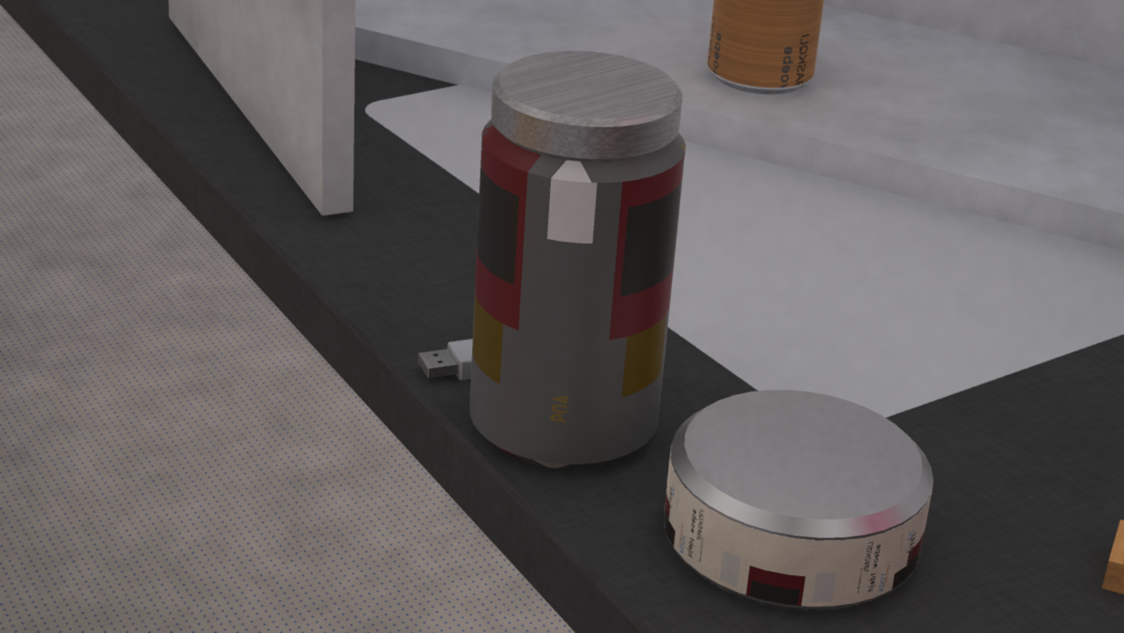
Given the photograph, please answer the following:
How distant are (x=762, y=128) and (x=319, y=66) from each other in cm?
22.3

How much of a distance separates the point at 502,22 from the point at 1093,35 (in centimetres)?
30.7

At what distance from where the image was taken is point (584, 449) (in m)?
0.66

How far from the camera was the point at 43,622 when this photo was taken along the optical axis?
1637 mm

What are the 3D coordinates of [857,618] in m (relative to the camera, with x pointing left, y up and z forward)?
(-0.093, -0.095, 0.607)

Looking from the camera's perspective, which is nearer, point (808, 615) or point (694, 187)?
point (808, 615)

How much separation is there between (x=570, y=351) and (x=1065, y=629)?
0.595 ft

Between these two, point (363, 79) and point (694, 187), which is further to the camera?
point (363, 79)

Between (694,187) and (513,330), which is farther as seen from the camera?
(694,187)

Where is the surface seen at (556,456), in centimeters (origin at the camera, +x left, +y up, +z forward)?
(0.2, -4.8, 66.2)

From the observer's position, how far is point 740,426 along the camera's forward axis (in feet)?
2.09

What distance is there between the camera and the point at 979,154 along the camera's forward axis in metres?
0.89

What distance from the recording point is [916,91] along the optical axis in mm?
957

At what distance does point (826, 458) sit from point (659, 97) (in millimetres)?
128

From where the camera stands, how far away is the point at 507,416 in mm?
662

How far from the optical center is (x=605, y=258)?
62.7 centimetres

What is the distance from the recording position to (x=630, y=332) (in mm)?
645

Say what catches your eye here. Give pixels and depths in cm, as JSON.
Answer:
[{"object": "can", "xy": [796, 500], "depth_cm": 60.0}]
